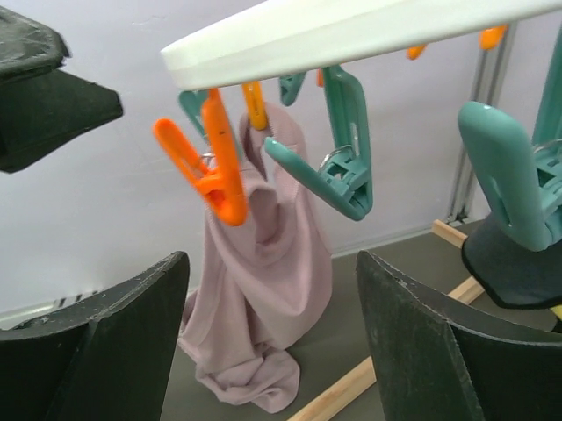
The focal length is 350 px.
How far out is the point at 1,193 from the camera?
0.501 metres

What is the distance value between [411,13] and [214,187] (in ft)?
0.328

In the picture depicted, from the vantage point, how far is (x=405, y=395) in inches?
3.70

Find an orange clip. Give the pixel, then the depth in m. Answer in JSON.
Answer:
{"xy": [229, 184], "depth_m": 0.150}

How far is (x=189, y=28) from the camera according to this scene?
433 millimetres

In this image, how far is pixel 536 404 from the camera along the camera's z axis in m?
0.052

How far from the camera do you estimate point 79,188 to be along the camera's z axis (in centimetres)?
52.4

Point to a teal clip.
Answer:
[338, 167]

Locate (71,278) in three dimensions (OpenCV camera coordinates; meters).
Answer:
(-0.382, 0.119, 0.623)

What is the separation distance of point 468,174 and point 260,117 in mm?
520

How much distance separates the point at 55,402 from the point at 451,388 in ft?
0.250

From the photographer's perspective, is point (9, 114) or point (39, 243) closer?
point (9, 114)

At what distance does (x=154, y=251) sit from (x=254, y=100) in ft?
1.424

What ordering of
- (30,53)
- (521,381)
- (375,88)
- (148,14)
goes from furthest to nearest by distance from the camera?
(375,88) → (148,14) → (30,53) → (521,381)

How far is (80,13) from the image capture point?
1.315 feet

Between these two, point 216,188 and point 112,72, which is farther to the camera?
point 112,72

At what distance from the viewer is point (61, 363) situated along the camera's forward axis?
6.1cm

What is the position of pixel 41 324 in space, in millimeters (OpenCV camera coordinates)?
(-52, 24, 74)

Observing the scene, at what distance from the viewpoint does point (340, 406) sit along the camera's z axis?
0.422 metres
